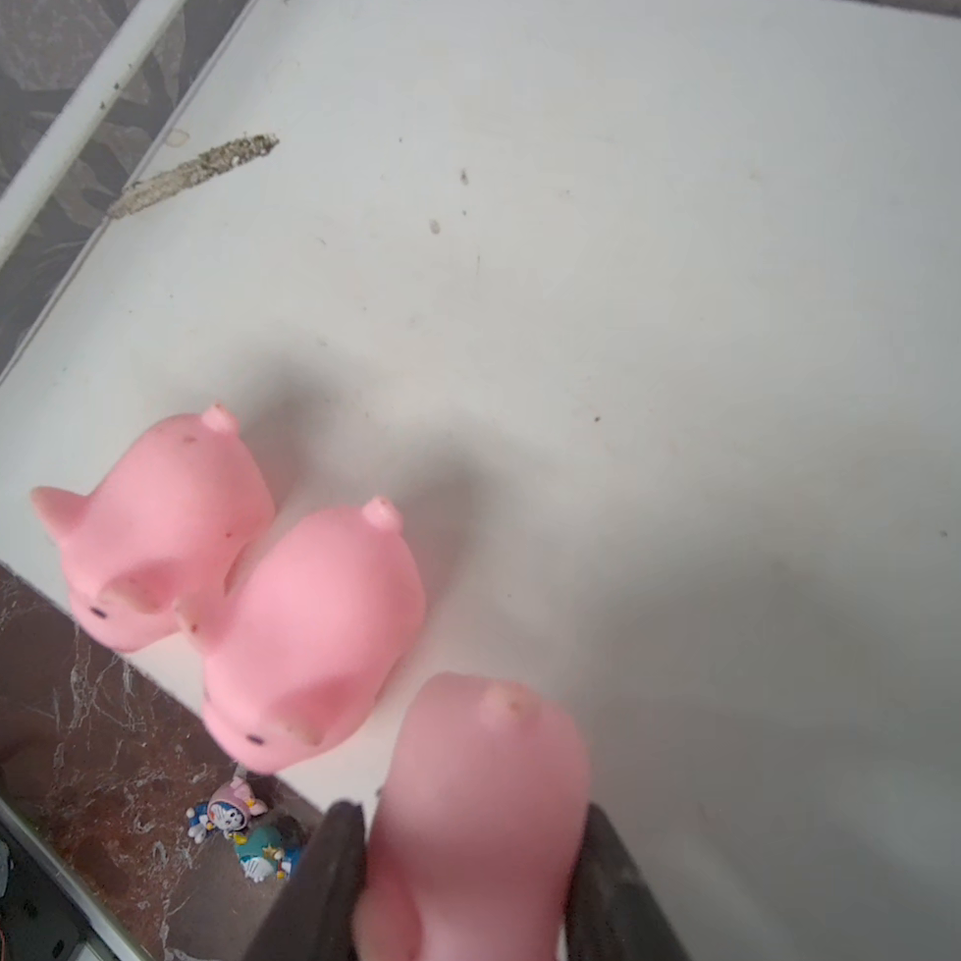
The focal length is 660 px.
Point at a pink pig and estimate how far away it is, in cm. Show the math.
Location: (476, 834)
Endpoints: (367, 853), (575, 859)
Apparent size = sqrt((575 - 367)^2 + (859 - 853)^2) = 208 px
Physical size ≈ 2.5 cm
Depth = focal length * physical size / apparent size = 660 * 2.5 / 208 = 7.9 cm
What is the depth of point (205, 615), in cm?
11.0
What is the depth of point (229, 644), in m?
0.110
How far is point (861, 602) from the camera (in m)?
0.113
